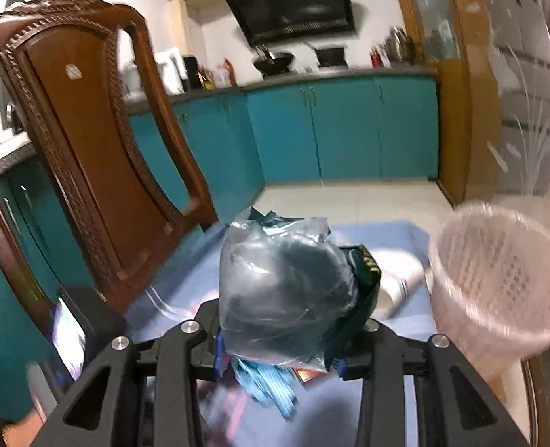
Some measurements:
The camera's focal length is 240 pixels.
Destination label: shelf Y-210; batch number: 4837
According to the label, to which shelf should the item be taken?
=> Shelf Y-210
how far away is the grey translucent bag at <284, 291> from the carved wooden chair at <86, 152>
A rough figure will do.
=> 1 foot.
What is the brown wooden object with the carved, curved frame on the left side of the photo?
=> A chair
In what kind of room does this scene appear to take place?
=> A kitchen
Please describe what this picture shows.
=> A black gripper holds a crumpled, greyish plastic item above a cluttered blue surface, with a carved wooden chair on the left, a pale pink bin on the right and teal cabinets behind.
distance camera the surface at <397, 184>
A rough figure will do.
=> 5 feet.
